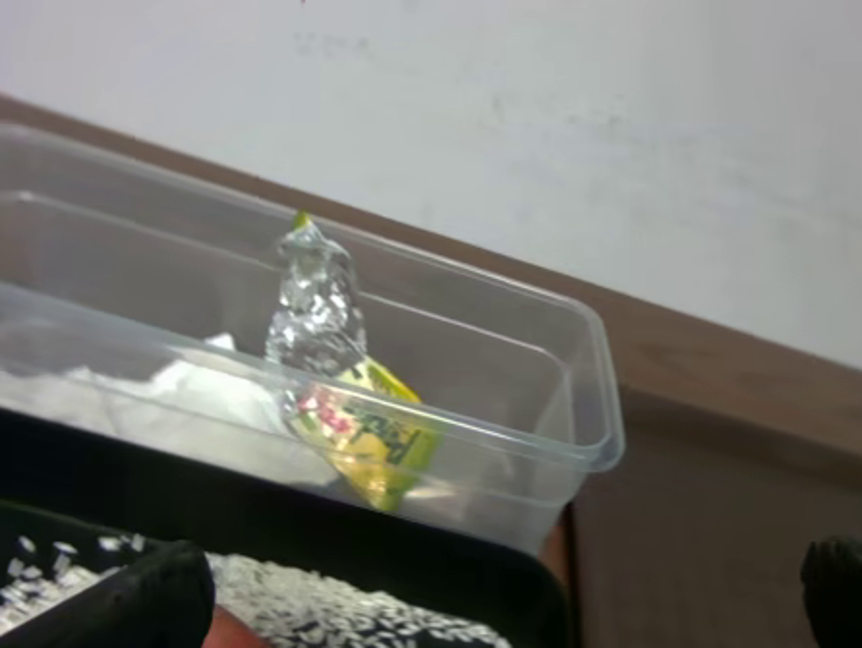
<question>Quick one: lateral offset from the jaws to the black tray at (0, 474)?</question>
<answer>Around 201 mm left.</answer>
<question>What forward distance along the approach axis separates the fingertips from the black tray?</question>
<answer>Looks like 126 mm.</answer>
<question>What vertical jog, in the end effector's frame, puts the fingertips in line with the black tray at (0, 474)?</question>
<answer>Move 80 mm down.</answer>
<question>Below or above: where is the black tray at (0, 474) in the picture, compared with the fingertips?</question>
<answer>In the picture, the black tray at (0, 474) is above the fingertips.</answer>
